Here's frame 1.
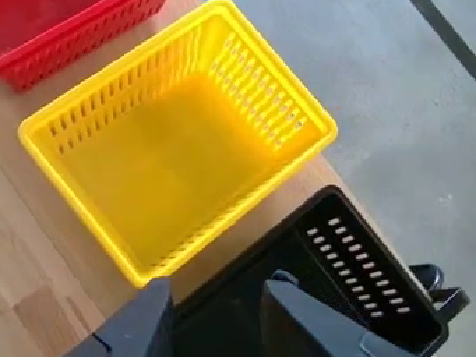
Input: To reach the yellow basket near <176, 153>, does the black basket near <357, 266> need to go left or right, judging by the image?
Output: left
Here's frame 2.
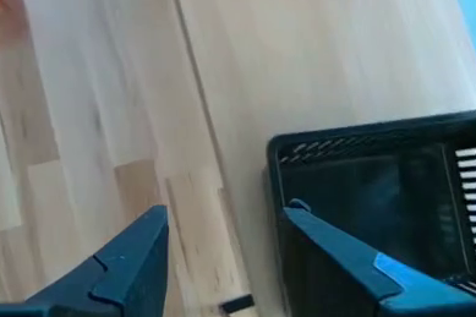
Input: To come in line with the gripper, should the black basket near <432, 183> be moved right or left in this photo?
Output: left
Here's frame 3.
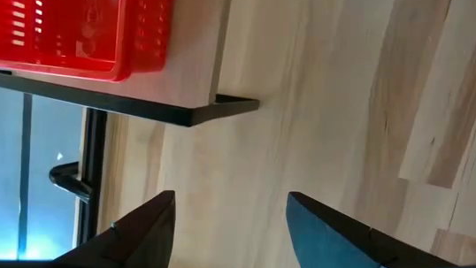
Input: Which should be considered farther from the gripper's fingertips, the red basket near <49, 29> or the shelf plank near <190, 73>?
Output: red basket
